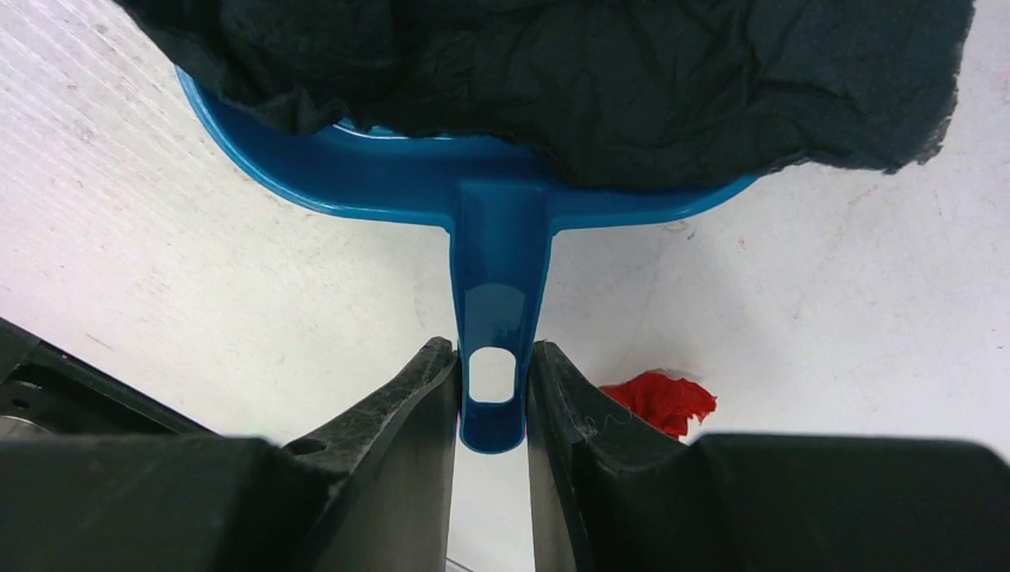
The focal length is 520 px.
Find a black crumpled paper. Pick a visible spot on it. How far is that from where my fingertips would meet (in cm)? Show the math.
Where the fingertips would meet: at (490, 348), depth ≈ 14.9 cm
Black crumpled paper: at (573, 72), depth ≈ 8.7 cm
Ahead = object depth − fingertip depth = 8.7 − 14.9 = -6.2 cm
Right of the fingertips ≈ 1.5 cm
Down from the fingertips ≈ -5.4 cm
Distance = √(ahead² + right² + down²) = √((-6.2)² + 1.5² + (-5.4)²) = 8.4 cm
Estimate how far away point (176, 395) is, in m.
0.216
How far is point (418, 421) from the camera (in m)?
0.088
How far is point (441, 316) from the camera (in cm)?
19.2
